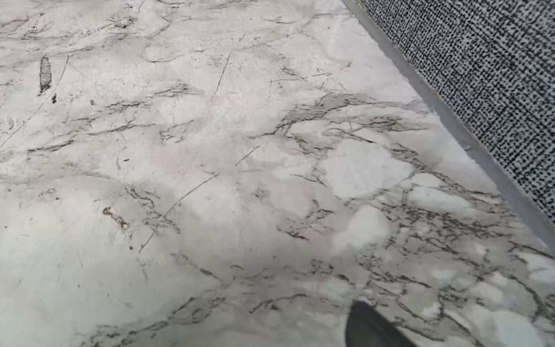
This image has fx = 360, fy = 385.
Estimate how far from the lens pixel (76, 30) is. About 289 millimetres from the camera.
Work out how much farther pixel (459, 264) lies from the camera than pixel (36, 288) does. 68 millimetres more distance.
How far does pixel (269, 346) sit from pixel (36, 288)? Best guess: 115 millimetres.
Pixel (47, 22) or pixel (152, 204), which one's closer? Pixel (152, 204) is closest.
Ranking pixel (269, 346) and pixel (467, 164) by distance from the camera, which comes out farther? Pixel (467, 164) is deeper.
